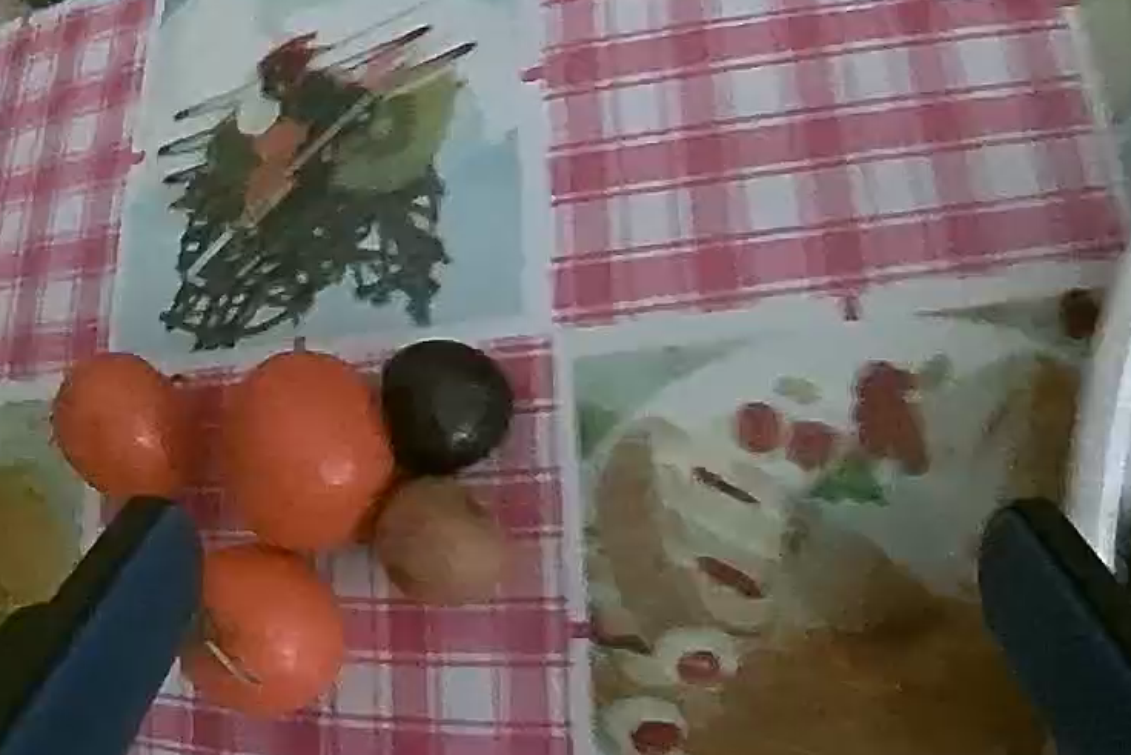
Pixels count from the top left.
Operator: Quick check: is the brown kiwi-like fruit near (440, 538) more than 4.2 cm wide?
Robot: No
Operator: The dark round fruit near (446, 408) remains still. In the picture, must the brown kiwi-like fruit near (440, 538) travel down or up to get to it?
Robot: up
